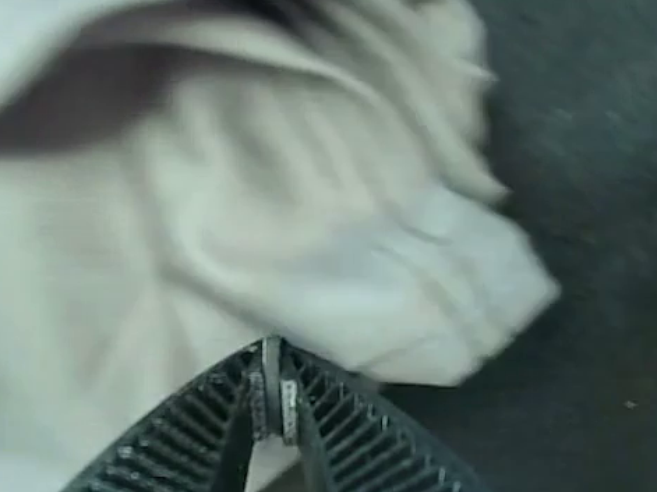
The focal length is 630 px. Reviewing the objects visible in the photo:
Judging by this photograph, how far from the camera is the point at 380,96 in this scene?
0.14 m

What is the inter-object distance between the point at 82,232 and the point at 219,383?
0.05 meters

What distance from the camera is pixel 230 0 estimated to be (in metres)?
0.13

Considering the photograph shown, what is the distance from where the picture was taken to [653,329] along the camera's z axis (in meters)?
0.17

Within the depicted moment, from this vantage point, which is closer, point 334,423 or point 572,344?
point 334,423

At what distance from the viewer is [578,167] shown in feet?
0.49

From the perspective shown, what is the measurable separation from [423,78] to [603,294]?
0.07 meters

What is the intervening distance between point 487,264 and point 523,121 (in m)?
0.03

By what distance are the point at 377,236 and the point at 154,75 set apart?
2.40 inches

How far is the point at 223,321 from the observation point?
152 millimetres

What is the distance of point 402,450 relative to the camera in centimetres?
10.1

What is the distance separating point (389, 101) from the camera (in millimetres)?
141

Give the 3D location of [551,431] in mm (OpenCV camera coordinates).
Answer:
(64, 53, 179)

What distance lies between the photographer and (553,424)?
17.8 centimetres

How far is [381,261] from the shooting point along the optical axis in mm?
150

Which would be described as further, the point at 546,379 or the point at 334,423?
the point at 546,379

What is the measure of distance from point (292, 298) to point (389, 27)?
0.208 ft

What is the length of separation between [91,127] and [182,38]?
0.097ft

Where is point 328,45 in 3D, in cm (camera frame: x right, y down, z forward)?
(0.0, -4.3, 13.7)

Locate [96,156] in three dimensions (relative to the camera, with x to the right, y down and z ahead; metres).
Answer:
(-0.052, -0.020, 0.145)
